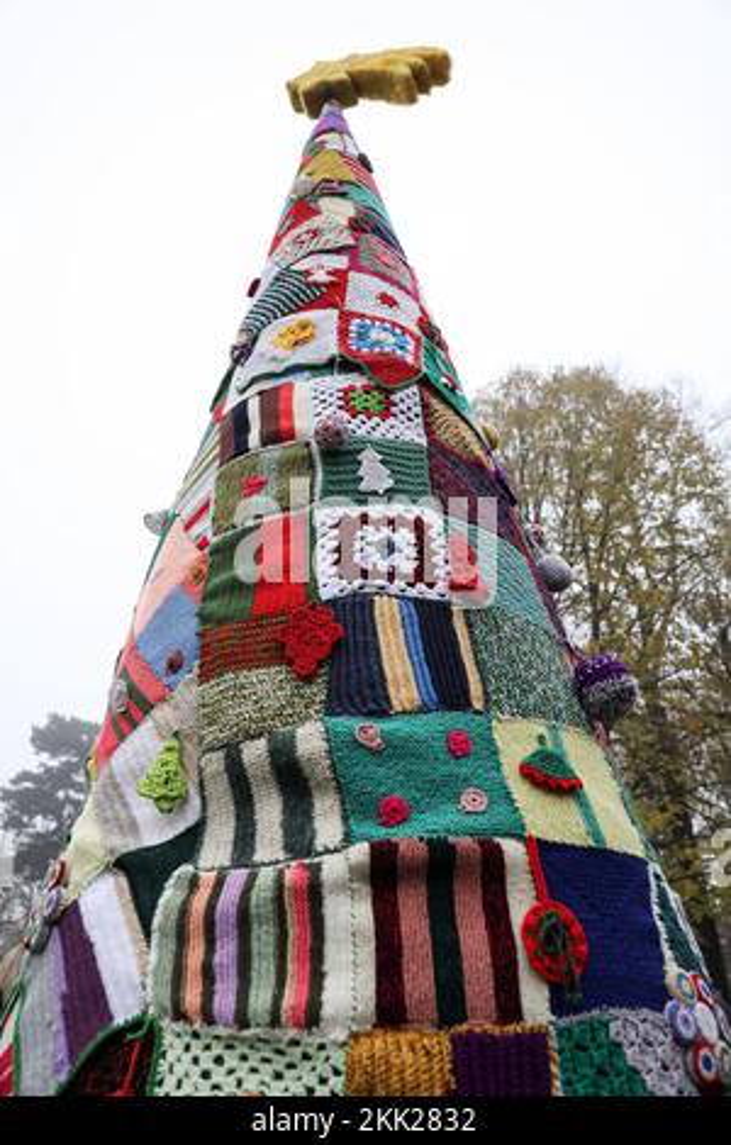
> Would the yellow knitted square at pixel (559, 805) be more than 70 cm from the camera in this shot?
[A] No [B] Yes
B
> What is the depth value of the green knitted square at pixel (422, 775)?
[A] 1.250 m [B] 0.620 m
A
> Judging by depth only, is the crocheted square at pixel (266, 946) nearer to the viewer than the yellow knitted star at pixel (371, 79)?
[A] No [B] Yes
B
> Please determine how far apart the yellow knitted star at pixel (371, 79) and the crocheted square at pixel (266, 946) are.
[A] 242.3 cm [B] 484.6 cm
A
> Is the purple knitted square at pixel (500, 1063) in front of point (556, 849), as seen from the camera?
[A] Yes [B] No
A
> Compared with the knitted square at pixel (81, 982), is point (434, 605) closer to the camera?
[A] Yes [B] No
B
